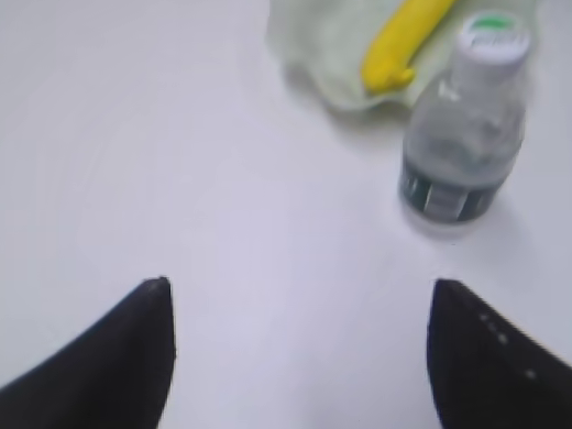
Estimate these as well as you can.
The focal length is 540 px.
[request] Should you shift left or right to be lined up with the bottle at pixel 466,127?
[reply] right
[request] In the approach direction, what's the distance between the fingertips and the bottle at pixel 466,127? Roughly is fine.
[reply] about 0.15 meters
